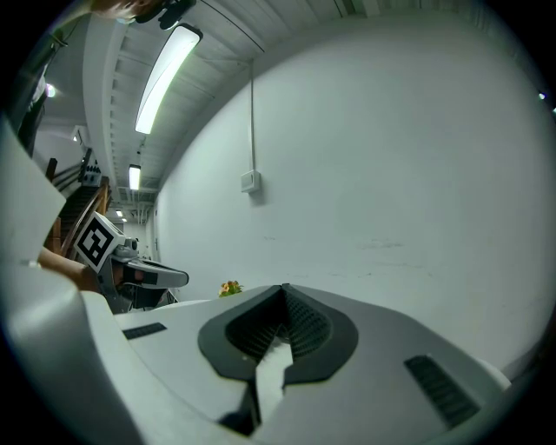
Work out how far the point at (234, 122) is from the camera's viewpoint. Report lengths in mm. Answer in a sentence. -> The z-distance from the camera to the point at (234, 122) is 713 millimetres.
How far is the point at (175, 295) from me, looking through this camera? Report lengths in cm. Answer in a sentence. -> The point at (175, 295) has a depth from the camera of 156.2 centimetres.
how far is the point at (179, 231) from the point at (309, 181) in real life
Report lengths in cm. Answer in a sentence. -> The vector from the point at (309, 181) to the point at (179, 231) has a length of 147.8 centimetres.
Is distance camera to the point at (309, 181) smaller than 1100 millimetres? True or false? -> true
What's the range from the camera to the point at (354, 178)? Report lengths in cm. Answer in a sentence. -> From the viewpoint of this photo, the point at (354, 178) is 36.0 centimetres away.
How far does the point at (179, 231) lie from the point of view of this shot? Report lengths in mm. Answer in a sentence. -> The distance from the camera to the point at (179, 231) is 1248 millimetres.
